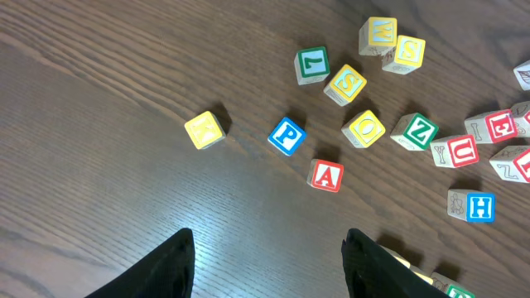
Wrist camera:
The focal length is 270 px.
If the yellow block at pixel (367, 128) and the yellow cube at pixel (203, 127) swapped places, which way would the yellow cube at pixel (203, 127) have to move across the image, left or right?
right
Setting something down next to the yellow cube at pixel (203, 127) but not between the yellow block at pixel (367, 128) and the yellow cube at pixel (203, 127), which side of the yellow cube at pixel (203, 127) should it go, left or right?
left
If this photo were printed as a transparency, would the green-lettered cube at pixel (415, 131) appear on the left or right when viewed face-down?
left
